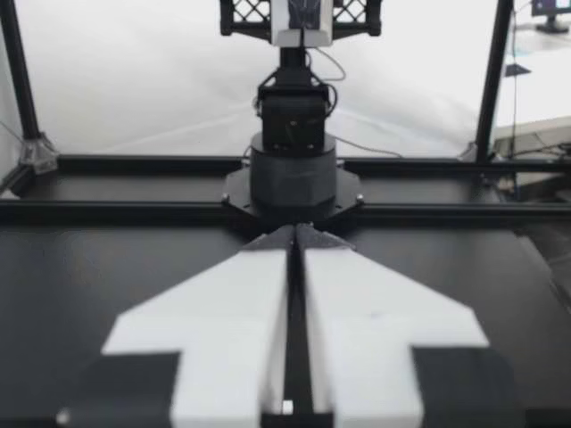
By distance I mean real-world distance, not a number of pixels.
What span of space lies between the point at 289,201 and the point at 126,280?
0.770 feet

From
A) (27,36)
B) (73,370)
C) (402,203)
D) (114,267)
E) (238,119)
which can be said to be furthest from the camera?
(238,119)

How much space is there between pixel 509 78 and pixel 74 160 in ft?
3.342

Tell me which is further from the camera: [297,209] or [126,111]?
[126,111]

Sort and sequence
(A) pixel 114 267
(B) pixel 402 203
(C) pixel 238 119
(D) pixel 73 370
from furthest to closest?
(C) pixel 238 119 → (B) pixel 402 203 → (A) pixel 114 267 → (D) pixel 73 370

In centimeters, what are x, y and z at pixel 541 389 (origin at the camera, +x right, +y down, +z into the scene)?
(21.5, 16.1, 51.3)

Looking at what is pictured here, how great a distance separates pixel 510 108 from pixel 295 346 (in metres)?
0.847

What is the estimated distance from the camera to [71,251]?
0.719 meters

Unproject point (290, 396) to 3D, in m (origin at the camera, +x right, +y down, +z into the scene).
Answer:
(-0.012, 0.165, 0.504)

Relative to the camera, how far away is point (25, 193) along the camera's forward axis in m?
0.857

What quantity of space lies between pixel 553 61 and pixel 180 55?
1.041 metres

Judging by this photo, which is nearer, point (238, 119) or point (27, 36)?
point (27, 36)

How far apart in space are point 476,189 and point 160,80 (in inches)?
23.70

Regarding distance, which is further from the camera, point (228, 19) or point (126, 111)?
point (126, 111)

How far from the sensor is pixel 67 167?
3.079 feet

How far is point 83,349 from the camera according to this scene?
56.1 cm

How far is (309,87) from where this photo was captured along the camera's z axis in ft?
2.334

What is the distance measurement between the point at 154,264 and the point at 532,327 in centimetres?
43.4

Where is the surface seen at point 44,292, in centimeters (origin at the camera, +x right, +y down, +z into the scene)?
(-29.3, 9.2, 64.3)

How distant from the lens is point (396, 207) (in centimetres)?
79.5

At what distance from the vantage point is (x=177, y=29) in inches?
40.98

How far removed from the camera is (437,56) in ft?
3.323

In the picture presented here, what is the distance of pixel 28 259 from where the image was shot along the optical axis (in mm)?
701
